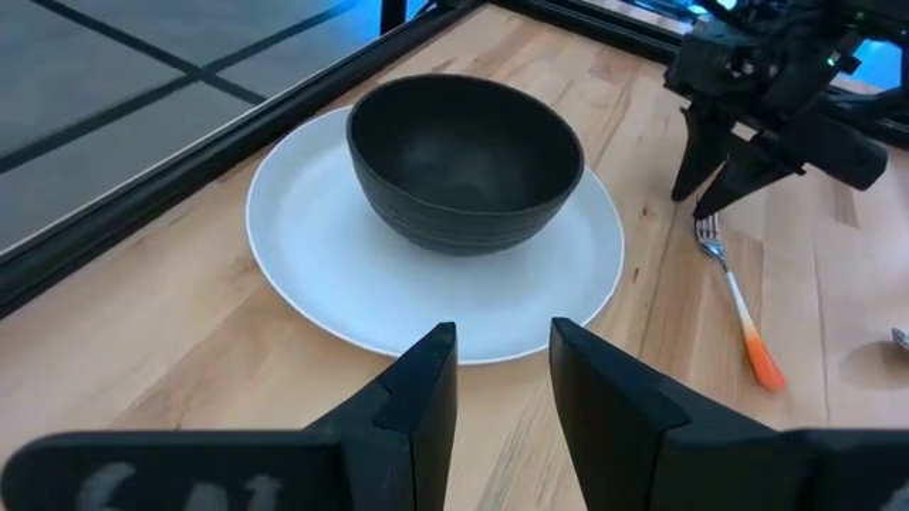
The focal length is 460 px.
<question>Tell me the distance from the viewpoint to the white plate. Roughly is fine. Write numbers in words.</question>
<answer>twenty-nine centimetres</answer>
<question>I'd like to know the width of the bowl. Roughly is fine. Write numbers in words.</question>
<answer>fourteen centimetres</answer>
